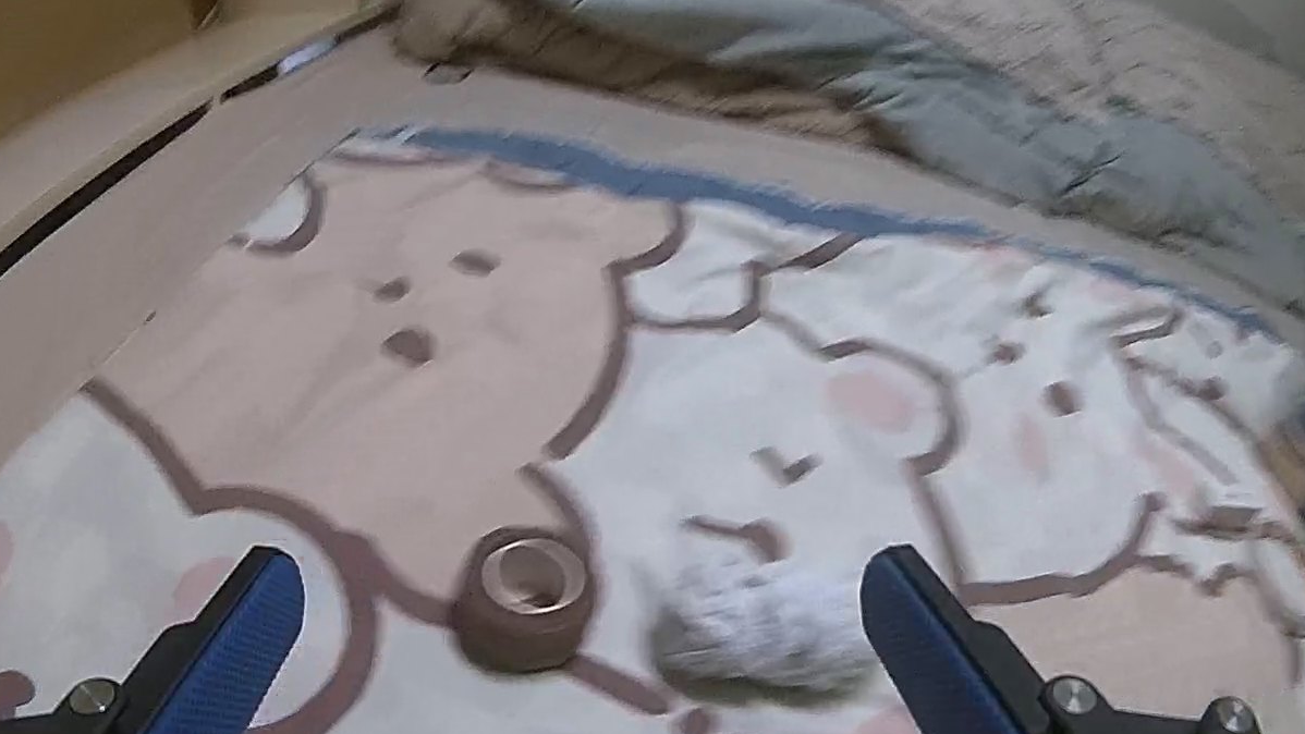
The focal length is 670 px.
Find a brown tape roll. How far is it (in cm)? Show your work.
Pixel: (525, 606)
Opposite edges: (462, 583), (587, 624)
Apparent size = sqrt((587 - 462)^2 + (624 - 583)^2) = 132 px
True size ≈ 4.1 cm
Depth = focal length * true size / apparent size = 670 * 4.1 / 132 = 20.8 cm
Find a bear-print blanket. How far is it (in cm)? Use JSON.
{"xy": [452, 340], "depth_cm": 32.5}
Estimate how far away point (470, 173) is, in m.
0.427
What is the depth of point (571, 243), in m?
0.401
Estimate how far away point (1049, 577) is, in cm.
23.4
